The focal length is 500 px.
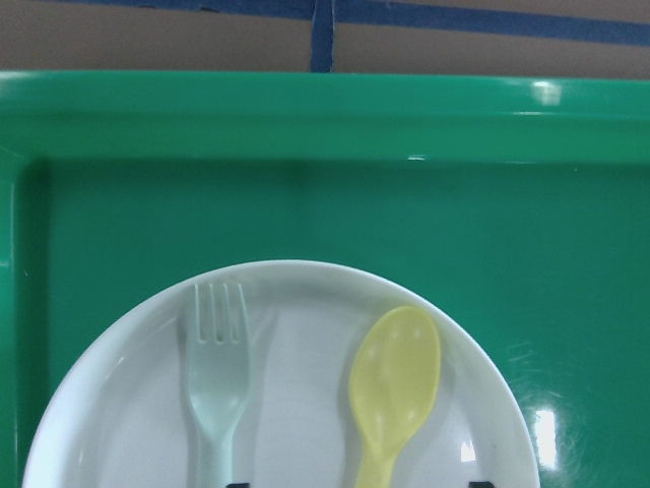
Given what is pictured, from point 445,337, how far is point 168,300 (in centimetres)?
10.2

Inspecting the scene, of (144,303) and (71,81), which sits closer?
(71,81)

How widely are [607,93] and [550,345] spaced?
0.097 m

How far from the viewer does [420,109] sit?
6.40 inches

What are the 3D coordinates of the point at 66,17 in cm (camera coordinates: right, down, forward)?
(-11.9, -8.9, 19.4)

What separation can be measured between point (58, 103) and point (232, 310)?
0.287ft

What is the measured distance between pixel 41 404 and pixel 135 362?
0.042m

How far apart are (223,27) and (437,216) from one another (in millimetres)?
113

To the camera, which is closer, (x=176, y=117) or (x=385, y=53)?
(x=176, y=117)

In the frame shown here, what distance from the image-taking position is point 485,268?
0.198m

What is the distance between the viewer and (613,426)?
0.654 feet

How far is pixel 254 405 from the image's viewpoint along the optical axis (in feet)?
0.615

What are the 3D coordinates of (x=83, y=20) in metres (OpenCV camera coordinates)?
(-0.112, -0.088, 0.195)

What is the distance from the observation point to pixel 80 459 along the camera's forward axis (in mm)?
179

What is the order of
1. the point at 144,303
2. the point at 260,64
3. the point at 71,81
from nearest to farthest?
the point at 71,81 < the point at 144,303 < the point at 260,64

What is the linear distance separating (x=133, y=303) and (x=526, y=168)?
0.533 feet

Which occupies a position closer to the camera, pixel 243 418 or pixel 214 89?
pixel 214 89

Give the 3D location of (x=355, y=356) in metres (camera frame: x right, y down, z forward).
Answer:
(-0.005, 0.042, 0.187)

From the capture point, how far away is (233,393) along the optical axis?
0.184m

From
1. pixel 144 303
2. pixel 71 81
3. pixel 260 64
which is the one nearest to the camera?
pixel 71 81

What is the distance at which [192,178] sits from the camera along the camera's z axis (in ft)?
0.624

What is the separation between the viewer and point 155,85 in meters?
0.155

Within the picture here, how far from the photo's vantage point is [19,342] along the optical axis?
0.598 feet
